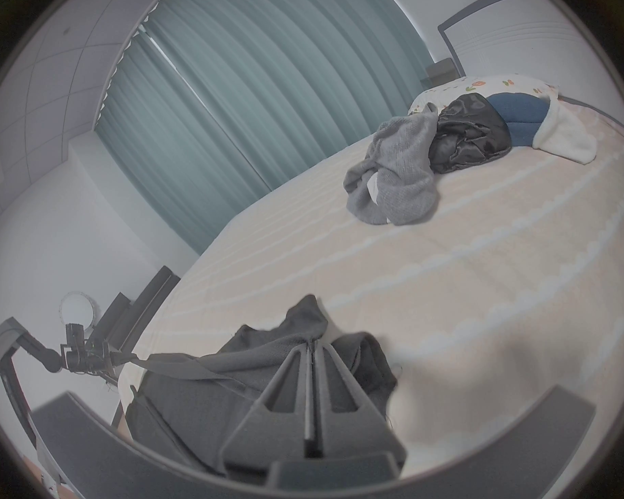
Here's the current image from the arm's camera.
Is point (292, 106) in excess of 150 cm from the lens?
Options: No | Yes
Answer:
No
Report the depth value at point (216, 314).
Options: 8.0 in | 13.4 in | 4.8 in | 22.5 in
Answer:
13.4 in
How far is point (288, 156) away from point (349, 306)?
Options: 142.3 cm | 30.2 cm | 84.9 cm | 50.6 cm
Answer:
142.3 cm
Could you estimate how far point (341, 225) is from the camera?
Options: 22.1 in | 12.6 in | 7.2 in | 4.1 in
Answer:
12.6 in
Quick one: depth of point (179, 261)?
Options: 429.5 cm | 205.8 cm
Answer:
205.8 cm
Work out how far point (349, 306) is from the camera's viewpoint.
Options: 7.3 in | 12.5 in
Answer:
7.3 in
